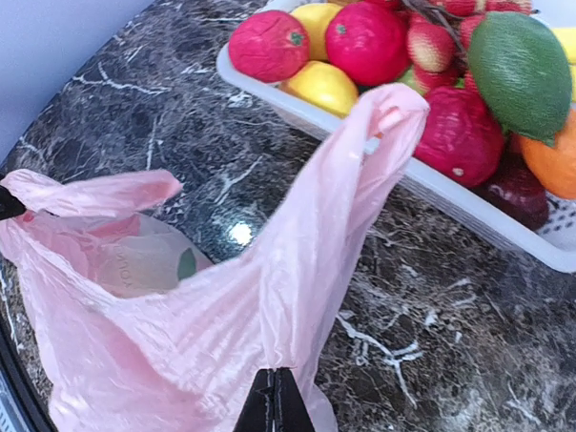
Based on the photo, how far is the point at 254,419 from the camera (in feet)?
0.21

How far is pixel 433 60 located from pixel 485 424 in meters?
0.30

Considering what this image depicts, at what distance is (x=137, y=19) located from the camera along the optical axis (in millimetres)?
533

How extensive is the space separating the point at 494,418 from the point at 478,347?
0.228ft

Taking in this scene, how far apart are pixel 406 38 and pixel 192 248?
0.27 metres

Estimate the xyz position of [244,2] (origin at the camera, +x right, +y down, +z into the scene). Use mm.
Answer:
(-70, -364, 472)

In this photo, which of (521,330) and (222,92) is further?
(222,92)

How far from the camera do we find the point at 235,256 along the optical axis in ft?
1.01

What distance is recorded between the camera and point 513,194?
205 millimetres

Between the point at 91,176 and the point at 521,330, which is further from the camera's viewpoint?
the point at 91,176

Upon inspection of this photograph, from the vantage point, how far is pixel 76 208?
157 millimetres

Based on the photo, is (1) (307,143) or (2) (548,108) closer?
(2) (548,108)

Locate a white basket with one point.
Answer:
[473,216]

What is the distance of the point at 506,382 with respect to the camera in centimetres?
21.8

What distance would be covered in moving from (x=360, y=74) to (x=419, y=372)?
0.829 feet

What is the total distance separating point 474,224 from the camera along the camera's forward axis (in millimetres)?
238

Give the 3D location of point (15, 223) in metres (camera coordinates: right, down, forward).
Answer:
(-0.186, 0.005, 0.170)

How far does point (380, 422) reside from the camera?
23.1 cm
